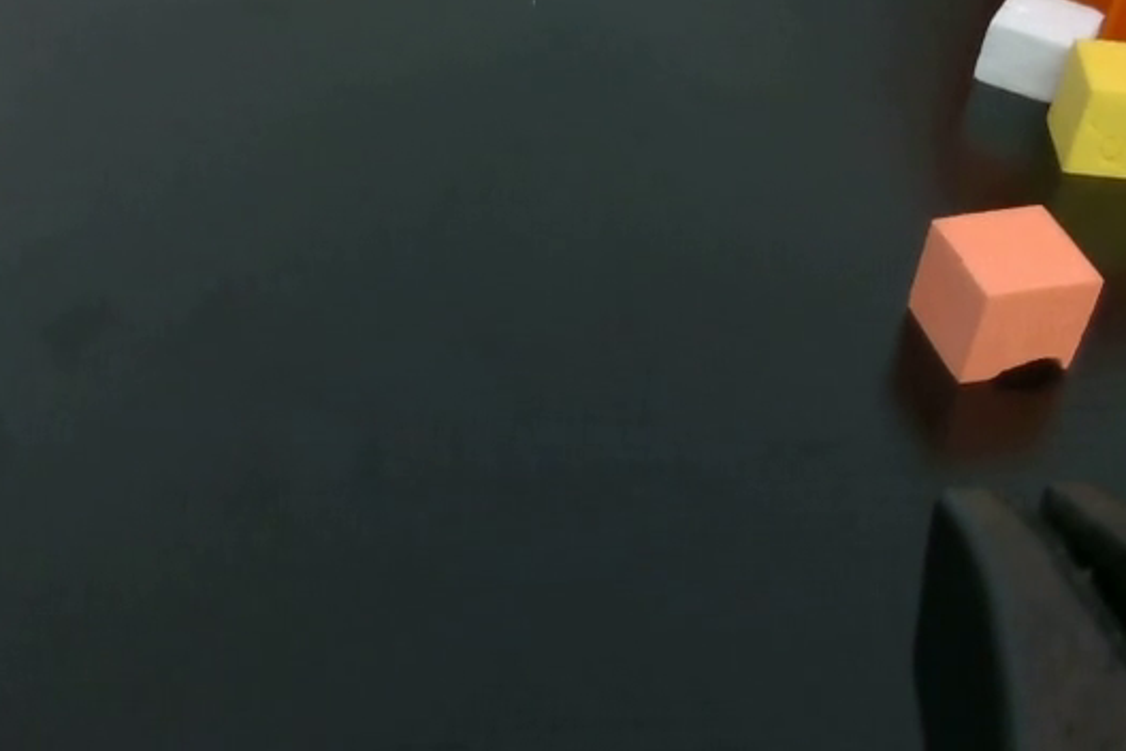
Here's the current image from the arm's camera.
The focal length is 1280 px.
Q1. Guess how far the orange cube @ (1007, 291) is from the lens.
A1. 36.7 cm

Q2. will need to grip the orange cube @ (1007, 291), how wide is it
A2. 5.7 cm

